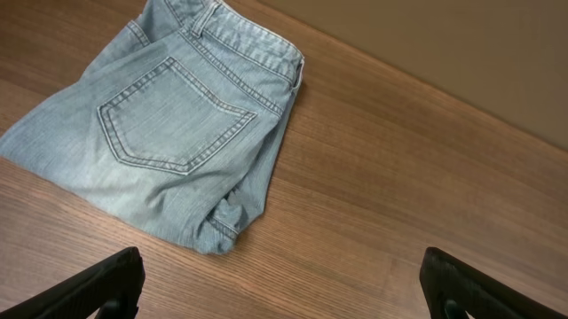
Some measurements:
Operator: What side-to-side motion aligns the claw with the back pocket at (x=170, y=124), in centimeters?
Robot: 12.0 cm left to line up with the back pocket at (x=170, y=124).
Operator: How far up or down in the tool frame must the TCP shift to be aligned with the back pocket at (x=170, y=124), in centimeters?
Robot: The up/down offset of the back pocket at (x=170, y=124) from the tool axis, in the gripper frame, is 2.8 cm down.
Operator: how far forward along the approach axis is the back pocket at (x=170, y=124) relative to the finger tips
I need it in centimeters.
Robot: About 21.9 cm.
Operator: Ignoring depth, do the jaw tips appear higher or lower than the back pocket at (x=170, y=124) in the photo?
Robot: In the photo, the jaw tips appear lower than the back pocket at (x=170, y=124).
